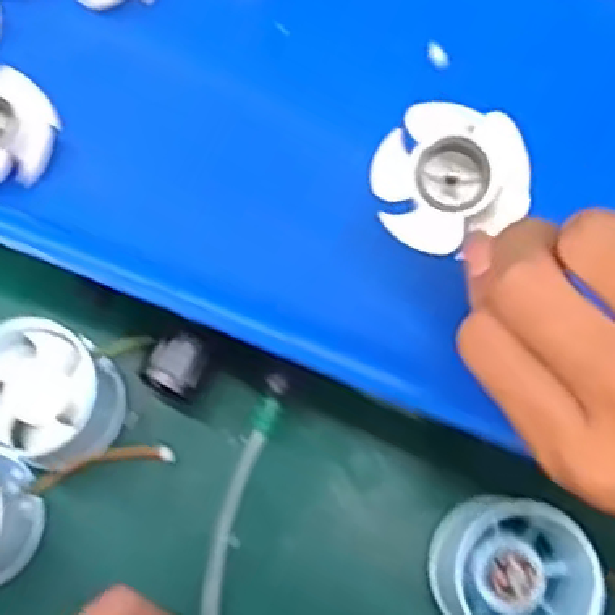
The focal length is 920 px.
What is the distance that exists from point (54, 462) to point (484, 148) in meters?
0.227

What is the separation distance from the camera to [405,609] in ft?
1.244

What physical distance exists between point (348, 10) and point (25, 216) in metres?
0.155

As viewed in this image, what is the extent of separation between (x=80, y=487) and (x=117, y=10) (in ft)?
0.650

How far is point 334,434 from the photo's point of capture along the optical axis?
0.389 meters

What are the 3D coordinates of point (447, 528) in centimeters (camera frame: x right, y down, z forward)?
(5.6, 8.9, 38.3)

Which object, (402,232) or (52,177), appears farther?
(52,177)

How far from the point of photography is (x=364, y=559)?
15.11 inches

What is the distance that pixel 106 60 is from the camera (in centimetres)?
36.0

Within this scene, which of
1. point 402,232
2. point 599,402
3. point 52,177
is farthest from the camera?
point 52,177

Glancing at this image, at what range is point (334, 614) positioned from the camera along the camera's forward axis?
14.92 inches

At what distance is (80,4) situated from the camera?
1.173 feet

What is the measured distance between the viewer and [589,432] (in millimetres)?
217

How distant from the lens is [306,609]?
37.9cm

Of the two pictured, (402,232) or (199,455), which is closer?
(402,232)

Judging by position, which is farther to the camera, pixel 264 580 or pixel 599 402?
pixel 264 580

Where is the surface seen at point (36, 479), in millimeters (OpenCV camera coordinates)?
(-112, 70, 382)

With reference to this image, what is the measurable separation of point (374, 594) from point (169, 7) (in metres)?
0.252

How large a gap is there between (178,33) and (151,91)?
1.05 inches

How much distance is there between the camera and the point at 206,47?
0.362 metres

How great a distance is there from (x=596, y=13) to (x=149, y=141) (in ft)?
0.613

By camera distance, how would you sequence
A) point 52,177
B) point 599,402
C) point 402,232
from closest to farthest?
1. point 599,402
2. point 402,232
3. point 52,177

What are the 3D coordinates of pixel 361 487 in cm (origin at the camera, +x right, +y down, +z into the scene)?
(2.2, 7.4, 38.7)
